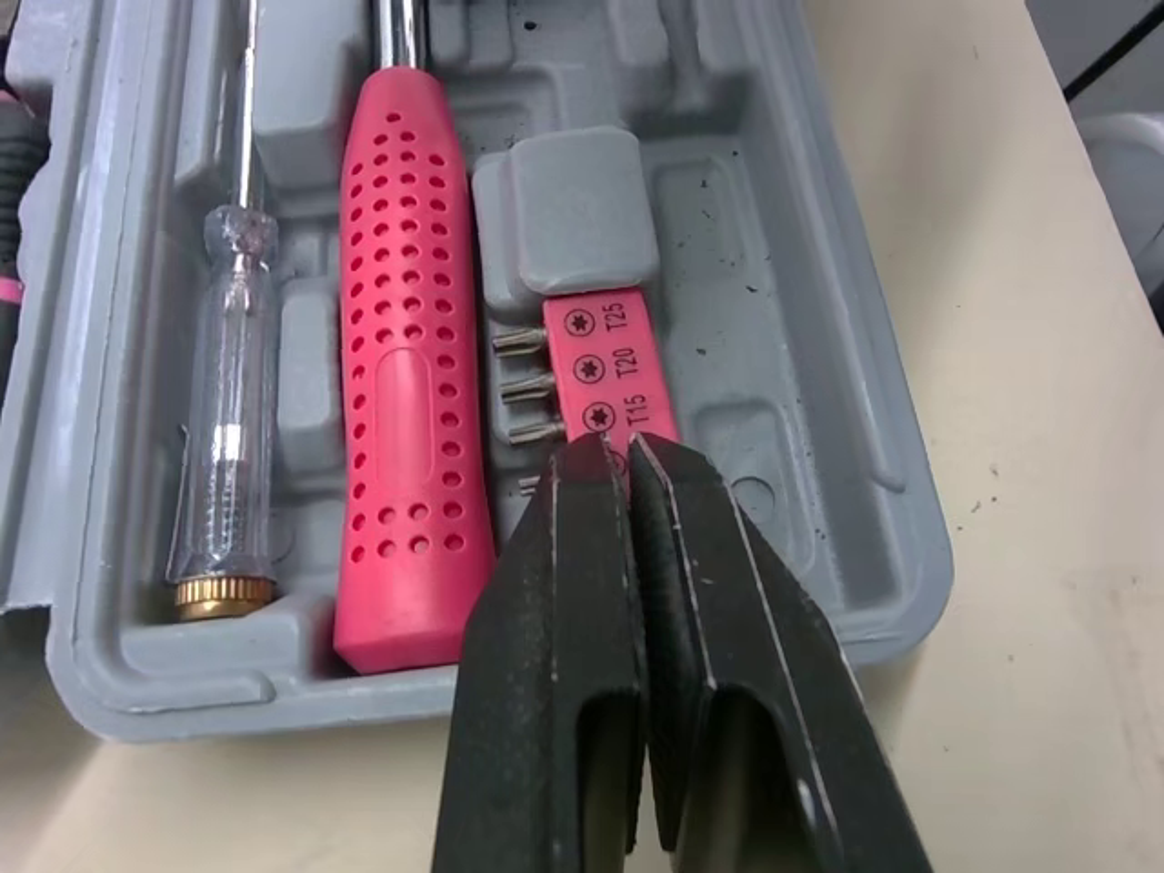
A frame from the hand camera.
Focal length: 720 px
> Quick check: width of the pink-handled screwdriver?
2.1 centimetres
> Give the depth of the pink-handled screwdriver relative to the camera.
11.1 centimetres
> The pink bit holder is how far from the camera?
11.2 centimetres
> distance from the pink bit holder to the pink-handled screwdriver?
3.1 centimetres
